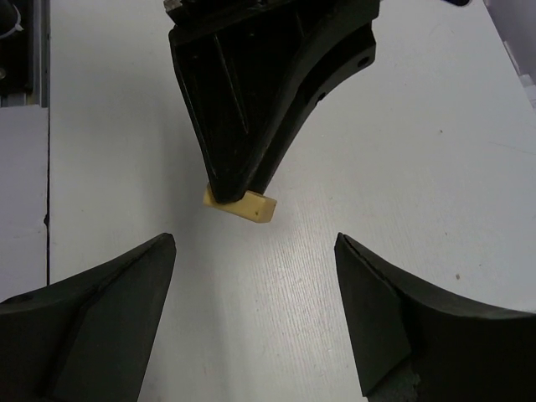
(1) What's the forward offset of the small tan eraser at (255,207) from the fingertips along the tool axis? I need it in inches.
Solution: 0.7 in
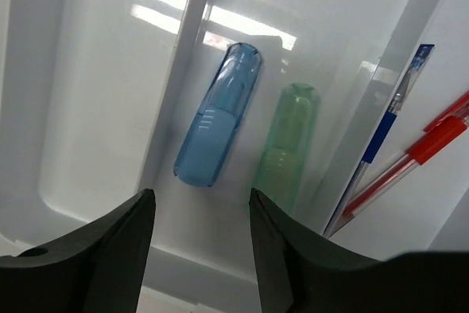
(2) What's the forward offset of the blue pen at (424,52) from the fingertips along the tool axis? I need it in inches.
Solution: 2.5 in
